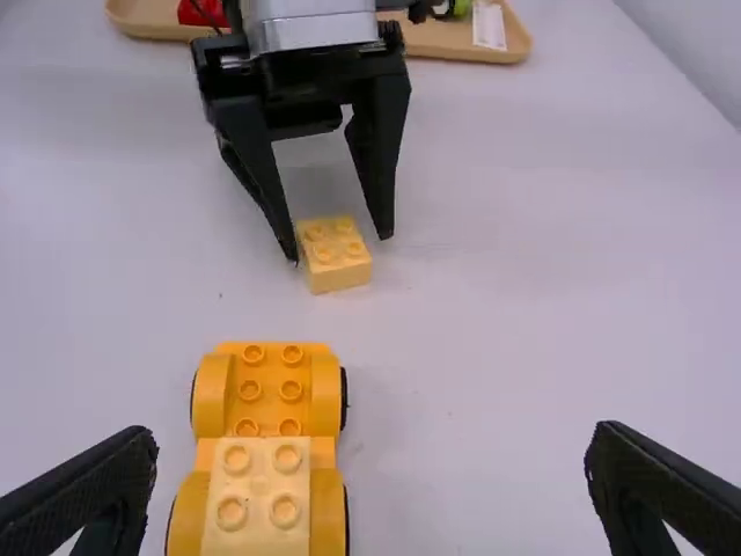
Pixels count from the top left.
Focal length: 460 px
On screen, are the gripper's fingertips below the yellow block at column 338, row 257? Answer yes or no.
Yes.
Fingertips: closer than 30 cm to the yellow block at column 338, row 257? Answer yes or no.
Yes.
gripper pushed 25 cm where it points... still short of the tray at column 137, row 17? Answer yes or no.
Yes.
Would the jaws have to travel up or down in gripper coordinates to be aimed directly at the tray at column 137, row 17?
Up.
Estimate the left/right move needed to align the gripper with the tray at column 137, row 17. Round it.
Left 20 cm.
